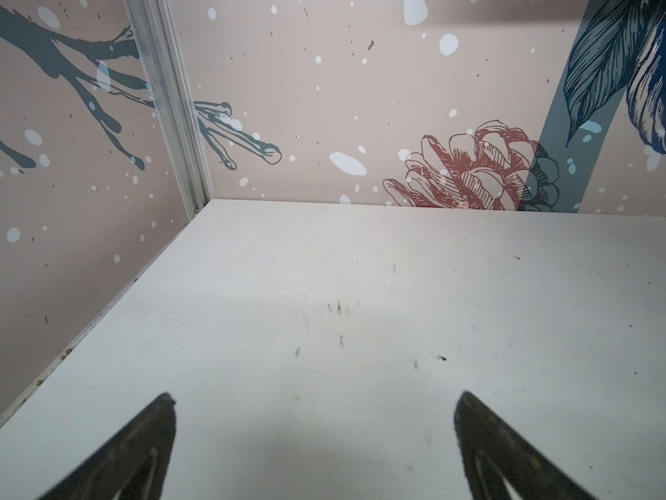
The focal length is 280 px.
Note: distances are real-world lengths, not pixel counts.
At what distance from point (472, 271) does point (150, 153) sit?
463 mm

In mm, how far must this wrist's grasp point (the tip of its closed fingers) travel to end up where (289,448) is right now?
120

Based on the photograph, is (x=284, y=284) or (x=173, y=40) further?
(x=173, y=40)

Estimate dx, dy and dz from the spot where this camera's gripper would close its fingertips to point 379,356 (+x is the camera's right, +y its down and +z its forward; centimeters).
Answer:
(4.6, 3.5, 14.8)

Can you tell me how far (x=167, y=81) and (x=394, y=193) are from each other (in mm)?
389

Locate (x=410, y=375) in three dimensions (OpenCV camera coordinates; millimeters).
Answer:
(60, 93, 231)

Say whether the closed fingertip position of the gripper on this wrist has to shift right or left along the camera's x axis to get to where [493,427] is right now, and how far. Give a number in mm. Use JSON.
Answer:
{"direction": "right", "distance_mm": 51}

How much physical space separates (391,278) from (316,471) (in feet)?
0.620

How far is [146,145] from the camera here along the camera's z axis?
390 millimetres

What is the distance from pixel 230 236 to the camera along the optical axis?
38.2cm

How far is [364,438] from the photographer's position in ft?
0.639

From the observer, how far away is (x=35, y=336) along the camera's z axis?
26.1 centimetres

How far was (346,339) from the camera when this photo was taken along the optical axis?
256mm

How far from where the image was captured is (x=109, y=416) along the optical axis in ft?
0.644

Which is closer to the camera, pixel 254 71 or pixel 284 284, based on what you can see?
pixel 284 284

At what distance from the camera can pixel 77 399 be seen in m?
0.205

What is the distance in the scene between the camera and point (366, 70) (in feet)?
1.315

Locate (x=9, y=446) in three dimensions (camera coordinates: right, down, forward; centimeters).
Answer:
(-22.1, 12.6, 17.8)

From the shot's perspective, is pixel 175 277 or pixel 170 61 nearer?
pixel 175 277

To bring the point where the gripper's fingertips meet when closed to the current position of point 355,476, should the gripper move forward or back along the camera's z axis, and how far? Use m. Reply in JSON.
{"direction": "forward", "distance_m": 0.083}

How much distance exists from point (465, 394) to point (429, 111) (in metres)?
0.417

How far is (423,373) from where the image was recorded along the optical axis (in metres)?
0.233

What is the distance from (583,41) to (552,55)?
3.3 centimetres

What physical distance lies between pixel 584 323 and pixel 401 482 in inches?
8.86

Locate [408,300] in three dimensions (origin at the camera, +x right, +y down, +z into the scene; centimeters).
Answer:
(7.6, 4.8, 29.5)
